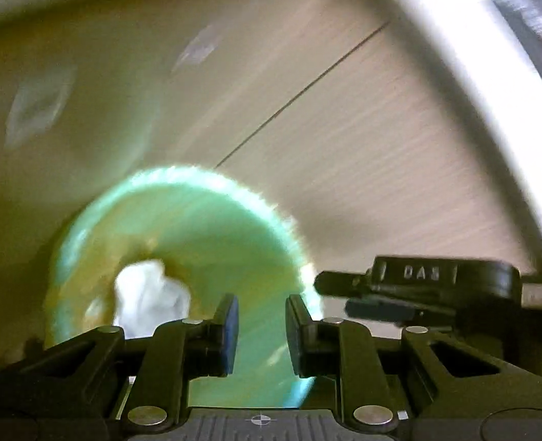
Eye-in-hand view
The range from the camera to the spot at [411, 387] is 0.08 m.
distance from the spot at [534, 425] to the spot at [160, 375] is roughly 0.07 m
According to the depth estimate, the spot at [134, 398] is 0.06 m from the camera.
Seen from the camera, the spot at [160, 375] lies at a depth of 0.07 m.
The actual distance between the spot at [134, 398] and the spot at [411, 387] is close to 0.06 m.
